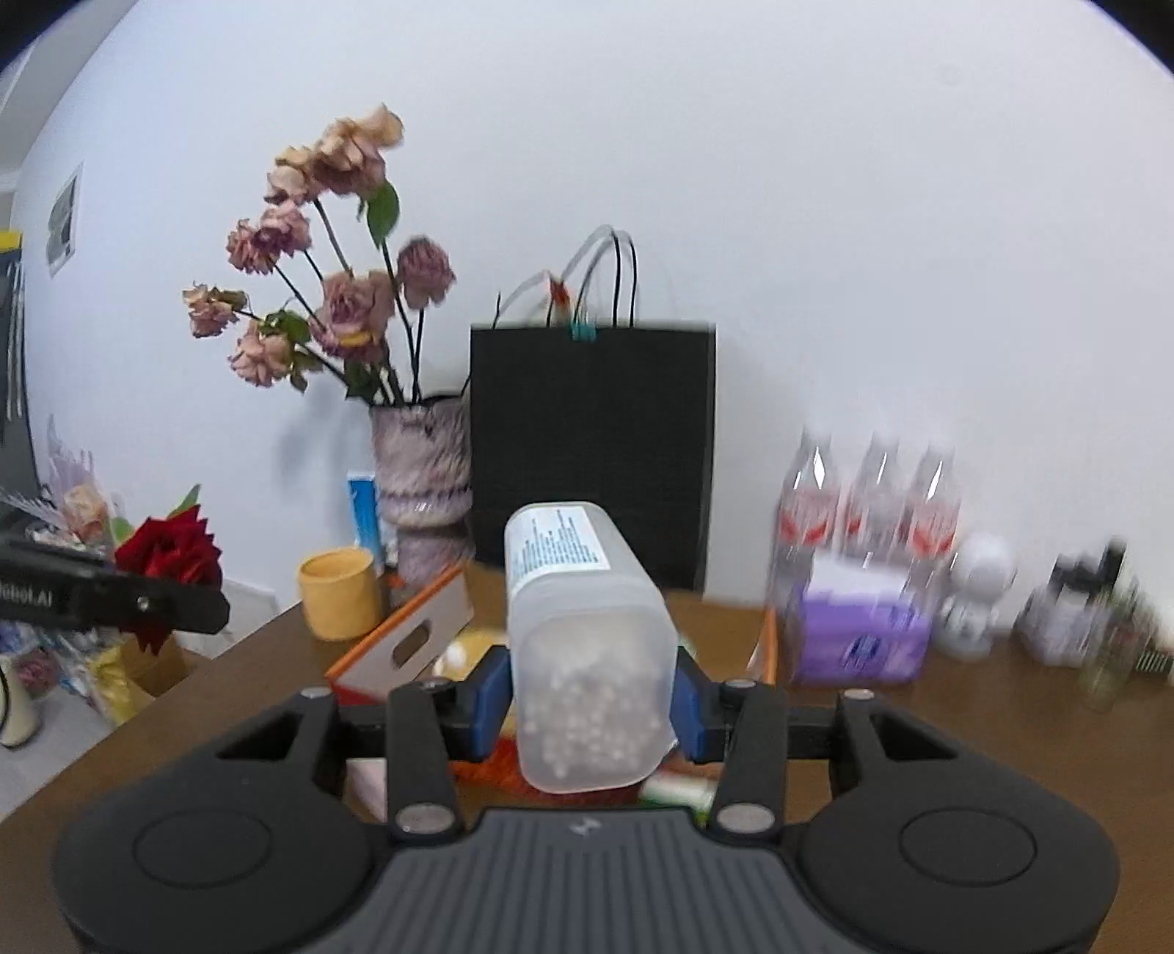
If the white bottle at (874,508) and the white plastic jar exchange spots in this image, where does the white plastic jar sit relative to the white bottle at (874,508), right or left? Right.
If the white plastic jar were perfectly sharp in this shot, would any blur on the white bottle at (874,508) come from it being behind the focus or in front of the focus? Behind the focus.
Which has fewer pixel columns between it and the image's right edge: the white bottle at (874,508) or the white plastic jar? The white bottle.
